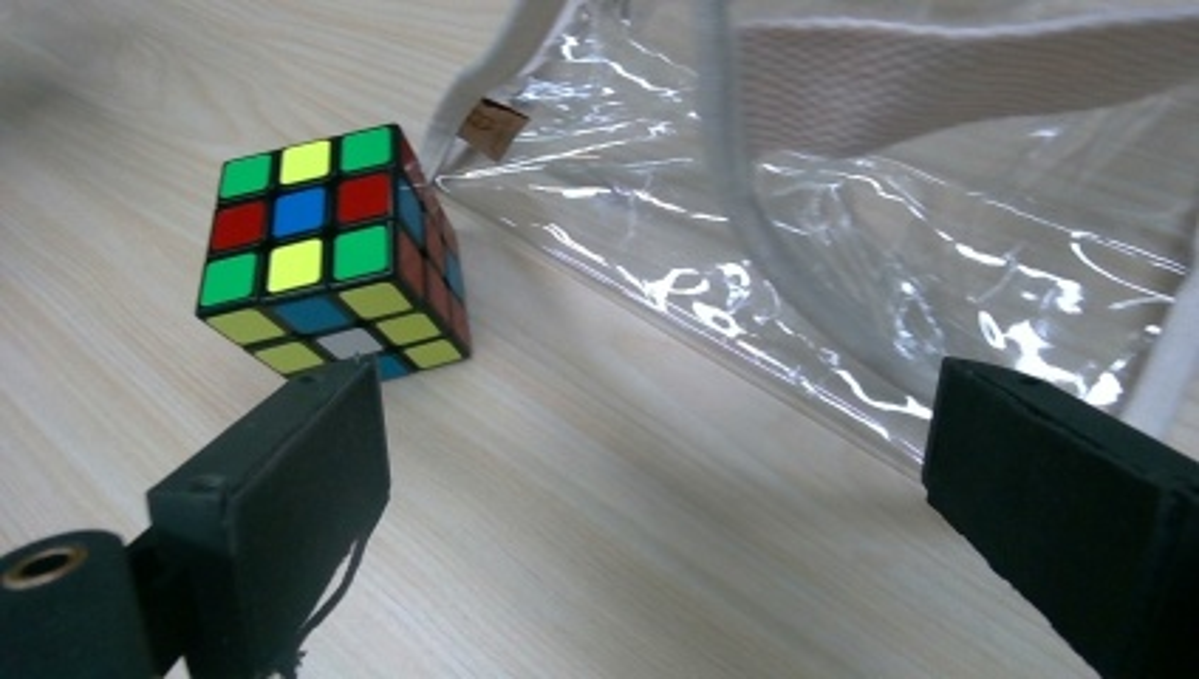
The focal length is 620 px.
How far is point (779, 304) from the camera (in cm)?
19.9
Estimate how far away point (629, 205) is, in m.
0.23
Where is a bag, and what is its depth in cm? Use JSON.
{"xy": [875, 185], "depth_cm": 21.4}
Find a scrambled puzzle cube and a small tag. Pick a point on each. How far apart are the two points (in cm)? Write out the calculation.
Scrambled puzzle cube: at (332, 287), depth ≈ 15.8 cm
Small tag: at (493, 125), depth ≈ 21.5 cm
Difference in the image plane ≈ 6.9 cm
Depth difference = 21.5 − 15.8 = 5.7 cm
Distance = √(difference in the image plane² + depth difference²) = √(6.9² + 5.7²) = 8.9 cm
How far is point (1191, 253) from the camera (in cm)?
18.8
